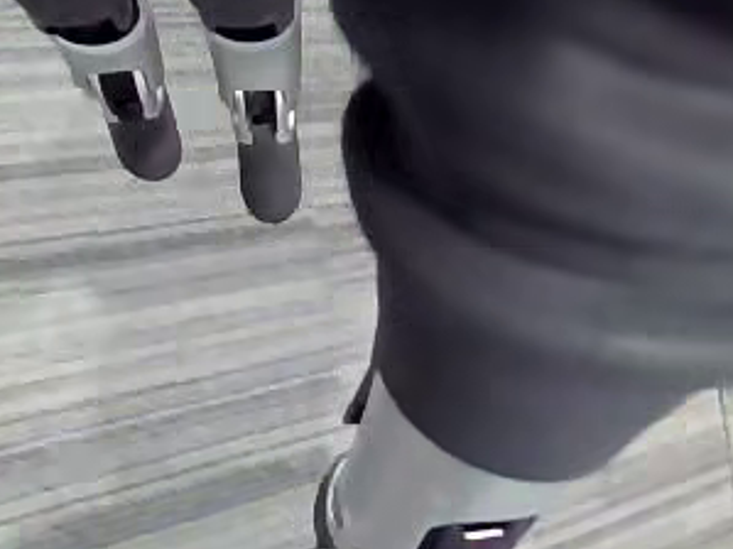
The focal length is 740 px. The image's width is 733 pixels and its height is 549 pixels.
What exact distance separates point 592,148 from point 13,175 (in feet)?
1.857

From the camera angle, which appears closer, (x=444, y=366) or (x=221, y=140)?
(x=444, y=366)

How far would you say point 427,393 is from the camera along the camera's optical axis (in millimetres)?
97

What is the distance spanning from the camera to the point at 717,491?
86.7cm

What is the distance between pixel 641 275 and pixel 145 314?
55.7cm

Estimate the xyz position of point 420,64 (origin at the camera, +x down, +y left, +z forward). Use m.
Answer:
(-0.019, -0.005, 0.068)

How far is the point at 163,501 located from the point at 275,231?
241mm

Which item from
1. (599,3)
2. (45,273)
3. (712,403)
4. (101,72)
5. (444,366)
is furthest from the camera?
(712,403)

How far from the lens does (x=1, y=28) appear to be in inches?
21.92

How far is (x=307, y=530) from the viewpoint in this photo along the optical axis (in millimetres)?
635

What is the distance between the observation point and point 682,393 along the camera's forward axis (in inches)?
3.44

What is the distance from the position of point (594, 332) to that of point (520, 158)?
1.9 centimetres

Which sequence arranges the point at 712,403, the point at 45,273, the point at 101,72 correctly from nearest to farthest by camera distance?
the point at 101,72
the point at 45,273
the point at 712,403

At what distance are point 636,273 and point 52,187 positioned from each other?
563 mm

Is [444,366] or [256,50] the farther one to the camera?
[256,50]

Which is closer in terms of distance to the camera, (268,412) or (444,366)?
(444,366)

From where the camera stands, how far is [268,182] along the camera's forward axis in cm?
20.2

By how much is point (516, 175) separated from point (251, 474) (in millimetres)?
586

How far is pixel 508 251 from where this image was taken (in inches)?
3.02

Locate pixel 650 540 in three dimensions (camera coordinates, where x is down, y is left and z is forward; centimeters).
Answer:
(29.7, -31.5, 81.8)

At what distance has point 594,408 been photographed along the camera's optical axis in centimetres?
8.7

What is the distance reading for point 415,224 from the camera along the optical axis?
8.3 cm

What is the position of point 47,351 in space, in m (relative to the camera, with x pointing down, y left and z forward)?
(0.059, 0.241, 0.554)
